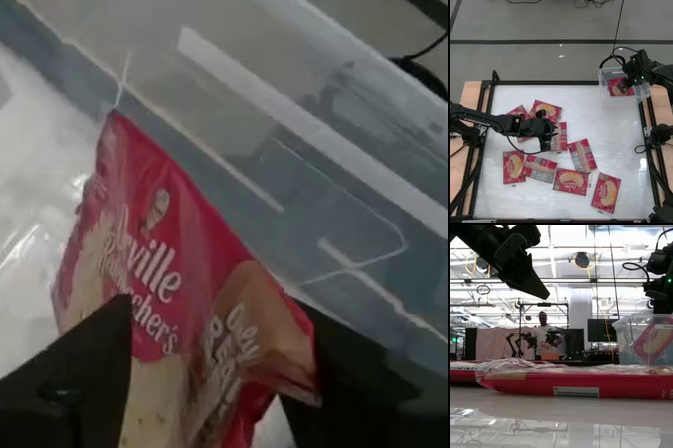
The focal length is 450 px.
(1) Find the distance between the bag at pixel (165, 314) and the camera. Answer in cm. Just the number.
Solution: 9.8
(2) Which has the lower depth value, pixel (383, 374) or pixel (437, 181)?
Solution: pixel (383, 374)
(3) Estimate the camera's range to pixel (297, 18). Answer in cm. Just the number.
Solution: 11.3
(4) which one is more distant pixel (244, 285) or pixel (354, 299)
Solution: pixel (354, 299)
